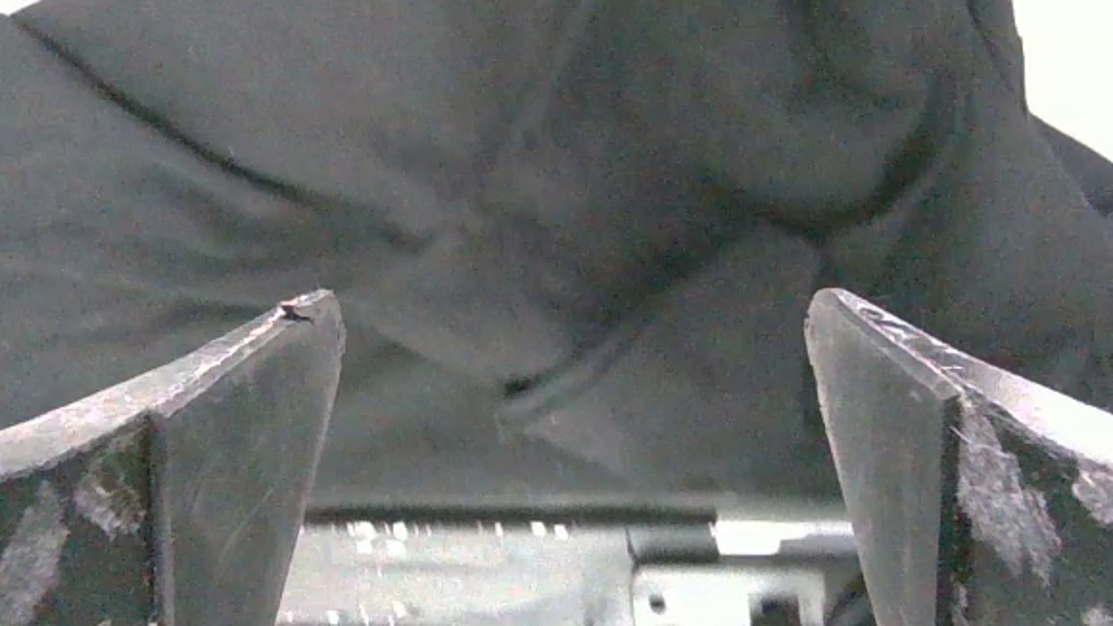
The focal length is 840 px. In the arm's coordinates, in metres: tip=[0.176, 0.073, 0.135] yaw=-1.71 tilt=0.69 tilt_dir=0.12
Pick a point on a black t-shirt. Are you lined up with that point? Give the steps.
Black t-shirt: pixel (524, 123)
Spot straight below the gripper: (657, 171)
Offset right in the image ≈ -0.046 m
Offset up in the image ≈ 0.015 m
Image right, in the arm's axes = (cos(yaw), sin(yaw)) = (cos(-1.71), sin(-1.71)) = (-0.139, -0.990)
Image up, in the arm's axes = (-sin(yaw), cos(yaw)) = (0.990, -0.139)
Move = offset right * image right + offset up * image up = -0.046 * (-0.139, -0.990) + 0.015 * (0.990, -0.139) = (0.021, 0.043) m
New position = tip + move = (0.176, 0.073) + (0.021, 0.043) = (0.197, 0.116) m
Distance to move = sqrt(0.021^2 + 0.043^2) = 0.048 m
Lined up (within 0.02 m)? 0.048 >= 0.02, so no
